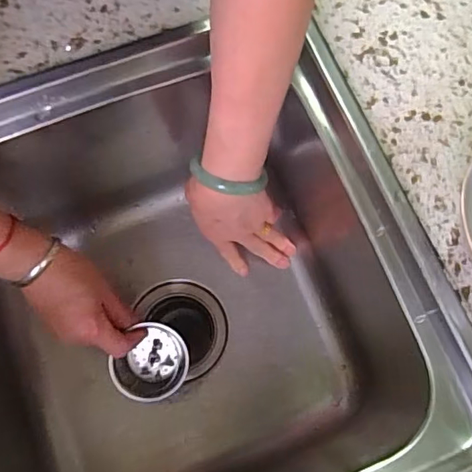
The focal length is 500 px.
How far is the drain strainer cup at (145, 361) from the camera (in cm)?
51.3
